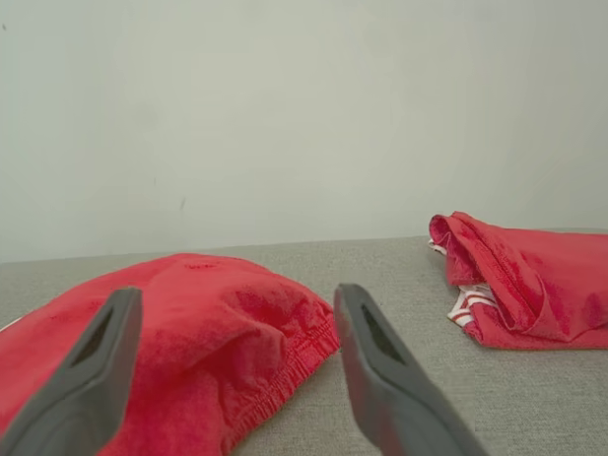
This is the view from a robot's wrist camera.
From the camera's viewpoint, the closer of the crumpled red garment at column 254, row 334 and point column 517, row 64 is the crumpled red garment at column 254, row 334.
Behind point column 278, row 328, at a greater camera distance, sits point column 394, row 144, by 39.8 centimetres.
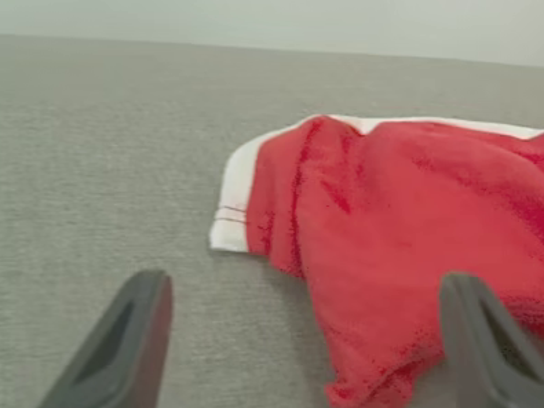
From the camera's viewpoint, the closer of point column 79, row 40 and point column 289, row 375 is point column 289, row 375.
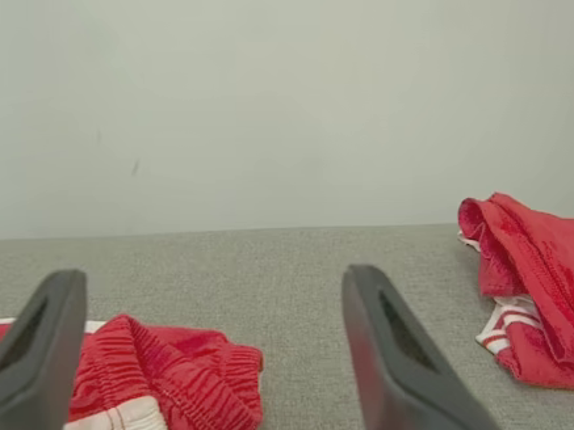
From the camera's viewpoint, the closer of point column 393, row 235 and point column 80, row 102 is point column 393, row 235.
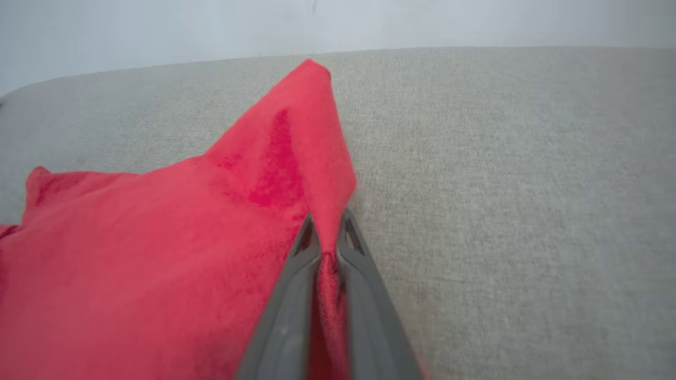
From the camera's viewpoint, the closer of point column 66, row 127 and point column 588, row 94 is point column 588, row 94.
